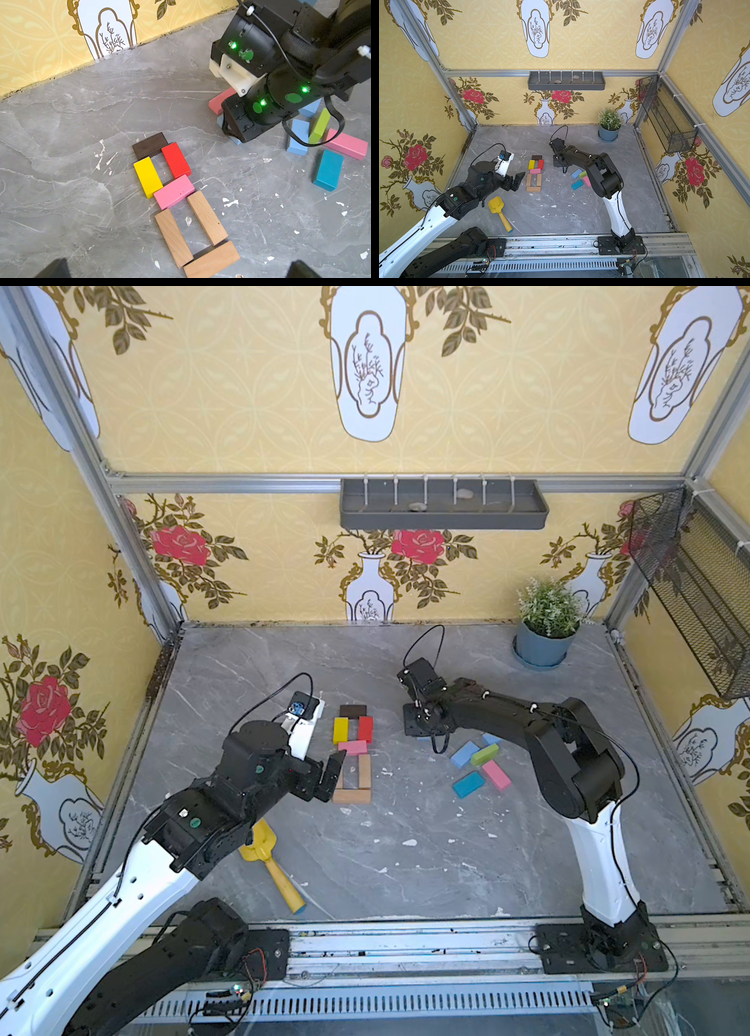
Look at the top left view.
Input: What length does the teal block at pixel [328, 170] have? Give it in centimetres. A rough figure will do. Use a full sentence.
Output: Based on the photo, the length of the teal block at pixel [328, 170] is estimated at 6 cm.
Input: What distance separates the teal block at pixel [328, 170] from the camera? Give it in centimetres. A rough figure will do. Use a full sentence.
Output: The distance from the camera to the teal block at pixel [328, 170] comes out to 35 cm.
